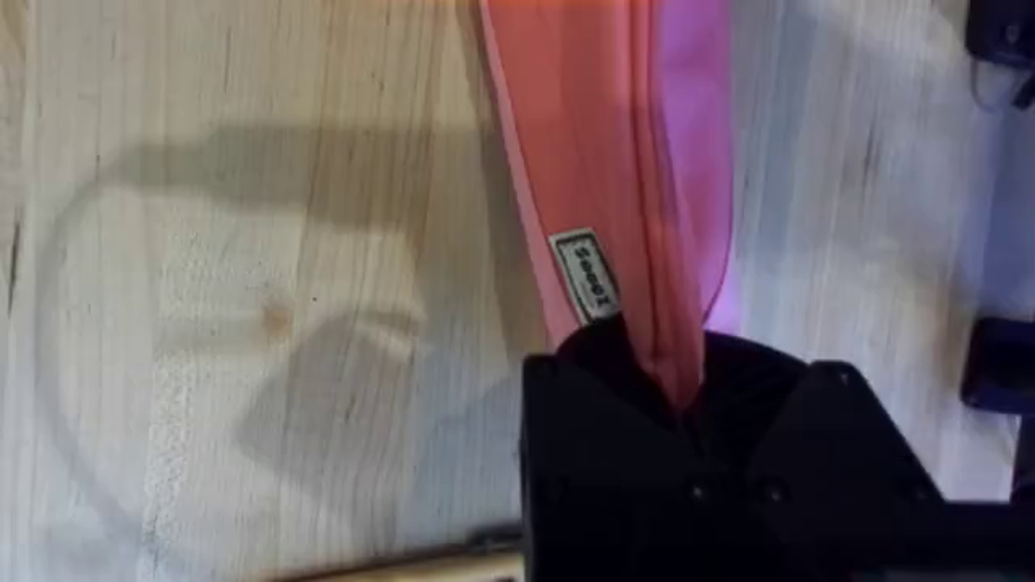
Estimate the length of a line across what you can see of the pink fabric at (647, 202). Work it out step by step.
True size ~ 7.1 cm
Endpoints: (519, 205), (729, 201)
Size in the image = sqrt((729 - 519)**2 + (205 - 201)**2) = 210 px
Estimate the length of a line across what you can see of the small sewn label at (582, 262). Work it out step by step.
True size ~ 2.8 cm
Endpoints: (571, 232), (602, 317)
Size in the image = sqrt((602 - 571)**2 + (317 - 232)**2) = 90 px
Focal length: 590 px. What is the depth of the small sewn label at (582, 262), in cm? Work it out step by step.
Depth = focal length * true size / size in the image = 590 * 2.8 / 90 = 18.4 cm
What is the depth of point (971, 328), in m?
0.294
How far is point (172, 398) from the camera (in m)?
0.213
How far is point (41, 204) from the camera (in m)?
0.200
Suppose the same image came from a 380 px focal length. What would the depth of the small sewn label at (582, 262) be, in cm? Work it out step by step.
Depth = focal length * true size / size in the image = 380 * 2.8 / 90 = 11.8 cm
